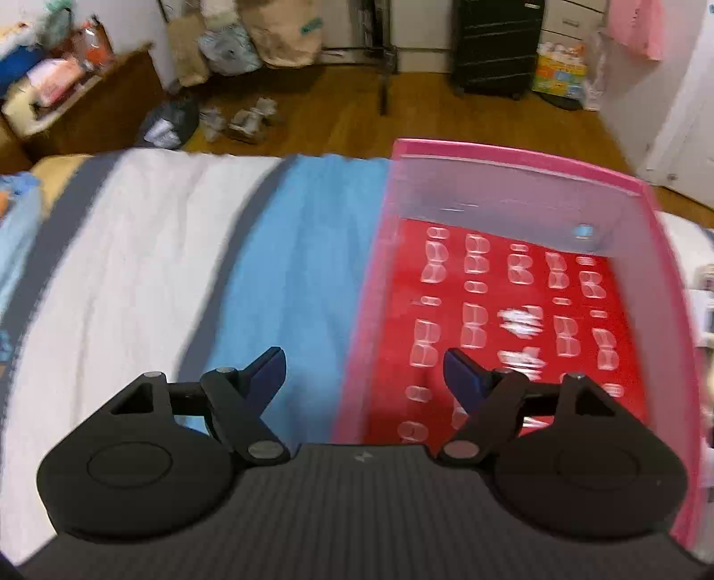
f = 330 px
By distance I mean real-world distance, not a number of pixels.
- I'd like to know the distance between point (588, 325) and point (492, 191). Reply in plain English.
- Between point (588, 325) and point (492, 191), the distance is 13.0 cm.
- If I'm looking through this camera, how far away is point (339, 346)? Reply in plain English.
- From the lens, point (339, 346) is about 26.1 cm away.
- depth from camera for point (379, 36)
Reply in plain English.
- Along the camera's viewing axis, point (379, 36) is 122.7 cm out.
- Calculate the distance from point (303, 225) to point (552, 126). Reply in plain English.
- distance from point (303, 225) to point (552, 126) is roughly 130.4 cm
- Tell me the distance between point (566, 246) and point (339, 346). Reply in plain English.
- Measured point to point, point (566, 246) and point (339, 346) are 21.9 cm apart.
